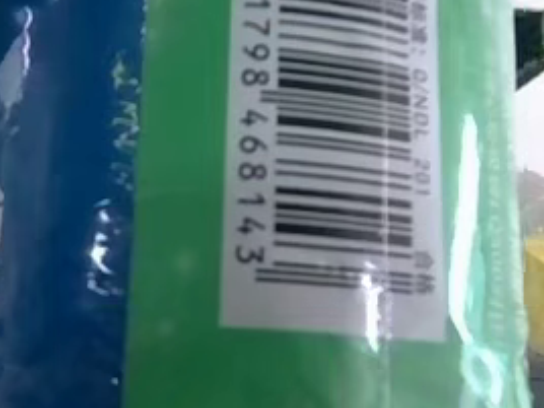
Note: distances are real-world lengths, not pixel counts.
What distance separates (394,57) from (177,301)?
0.078 feet

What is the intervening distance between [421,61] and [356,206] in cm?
1.2

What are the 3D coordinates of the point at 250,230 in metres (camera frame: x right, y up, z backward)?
(-0.002, -0.002, -0.056)

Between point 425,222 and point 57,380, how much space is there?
29mm

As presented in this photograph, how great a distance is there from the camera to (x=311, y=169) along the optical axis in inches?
2.28

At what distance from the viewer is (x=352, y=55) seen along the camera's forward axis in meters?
0.06

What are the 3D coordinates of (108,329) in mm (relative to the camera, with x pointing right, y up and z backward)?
(-11, -9, -55)

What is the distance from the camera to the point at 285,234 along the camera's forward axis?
0.06 metres

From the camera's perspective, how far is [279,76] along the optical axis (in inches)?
2.29

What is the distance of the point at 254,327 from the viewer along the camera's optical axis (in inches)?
2.18

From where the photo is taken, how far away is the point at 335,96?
0.194 ft

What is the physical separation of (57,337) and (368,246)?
23 mm

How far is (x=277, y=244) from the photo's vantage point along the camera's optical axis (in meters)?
0.06

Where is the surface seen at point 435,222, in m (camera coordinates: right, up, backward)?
(0.012, -0.001, -0.061)

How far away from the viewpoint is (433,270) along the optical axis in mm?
61

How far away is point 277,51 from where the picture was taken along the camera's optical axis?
2.30 inches
